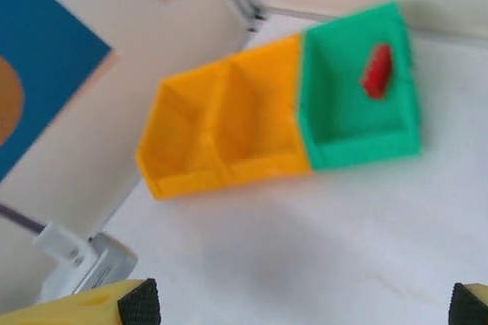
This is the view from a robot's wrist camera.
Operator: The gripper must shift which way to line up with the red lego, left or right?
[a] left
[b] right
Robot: b
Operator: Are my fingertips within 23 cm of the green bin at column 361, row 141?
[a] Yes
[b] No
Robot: b
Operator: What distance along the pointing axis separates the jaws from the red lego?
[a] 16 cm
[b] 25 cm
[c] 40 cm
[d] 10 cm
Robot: c
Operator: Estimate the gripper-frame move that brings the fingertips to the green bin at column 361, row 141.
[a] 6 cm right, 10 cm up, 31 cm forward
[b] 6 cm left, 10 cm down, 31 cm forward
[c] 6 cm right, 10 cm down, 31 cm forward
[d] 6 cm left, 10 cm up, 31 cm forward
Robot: c
